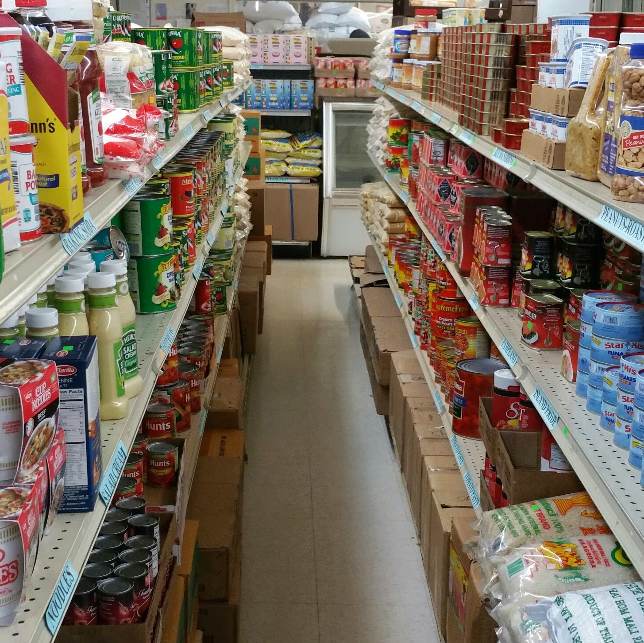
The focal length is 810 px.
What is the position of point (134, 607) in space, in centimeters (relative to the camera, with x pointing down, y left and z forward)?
(56, 37, 160)

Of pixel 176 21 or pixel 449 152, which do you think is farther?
pixel 176 21

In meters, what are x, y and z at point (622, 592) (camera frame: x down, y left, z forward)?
(0.44, -0.49, 1.33)

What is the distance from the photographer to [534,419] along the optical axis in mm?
2084

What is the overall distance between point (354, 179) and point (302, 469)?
4.37 metres

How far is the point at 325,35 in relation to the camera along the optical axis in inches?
327

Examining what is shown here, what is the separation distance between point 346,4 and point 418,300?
5701 millimetres

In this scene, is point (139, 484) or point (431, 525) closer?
point (139, 484)

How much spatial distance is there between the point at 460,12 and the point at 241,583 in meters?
3.09

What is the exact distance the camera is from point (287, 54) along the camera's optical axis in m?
7.39

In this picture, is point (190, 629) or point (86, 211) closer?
point (86, 211)

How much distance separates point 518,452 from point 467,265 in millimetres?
878

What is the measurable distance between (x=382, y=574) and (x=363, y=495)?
0.60m

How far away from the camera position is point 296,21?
26.5ft

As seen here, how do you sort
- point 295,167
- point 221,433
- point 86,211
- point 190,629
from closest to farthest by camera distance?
point 86,211, point 190,629, point 221,433, point 295,167

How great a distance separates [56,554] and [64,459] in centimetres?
14

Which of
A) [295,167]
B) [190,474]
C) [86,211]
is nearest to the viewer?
[86,211]

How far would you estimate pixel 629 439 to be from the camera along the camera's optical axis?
58.1 inches

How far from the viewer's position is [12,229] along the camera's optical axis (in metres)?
1.02

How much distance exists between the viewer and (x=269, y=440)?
4.06 meters

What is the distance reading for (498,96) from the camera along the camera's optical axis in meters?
2.41

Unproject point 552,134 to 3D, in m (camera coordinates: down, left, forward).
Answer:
(-0.41, -0.50, 1.77)

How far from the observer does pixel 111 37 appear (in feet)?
7.23
